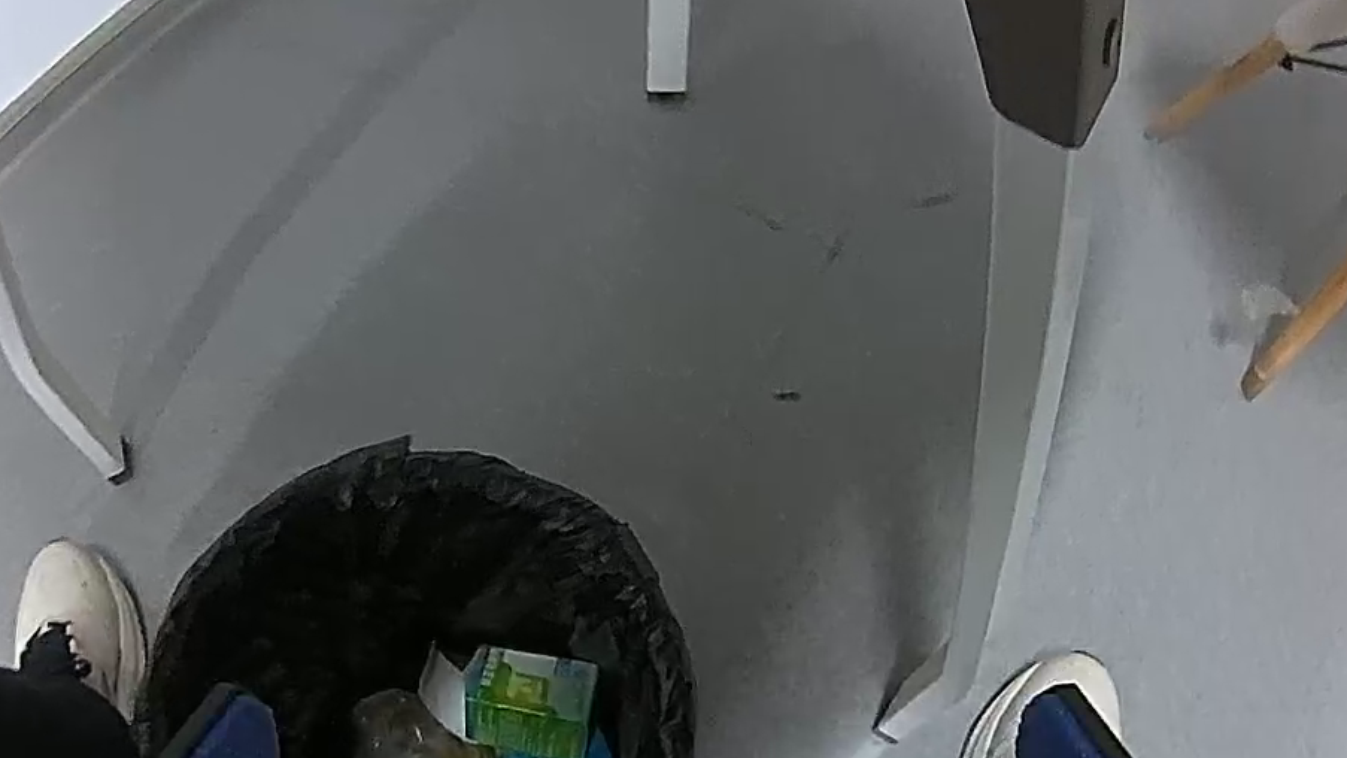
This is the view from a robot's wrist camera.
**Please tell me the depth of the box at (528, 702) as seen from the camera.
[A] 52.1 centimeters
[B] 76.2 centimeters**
A

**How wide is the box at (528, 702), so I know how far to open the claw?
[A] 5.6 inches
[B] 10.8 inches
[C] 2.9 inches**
C

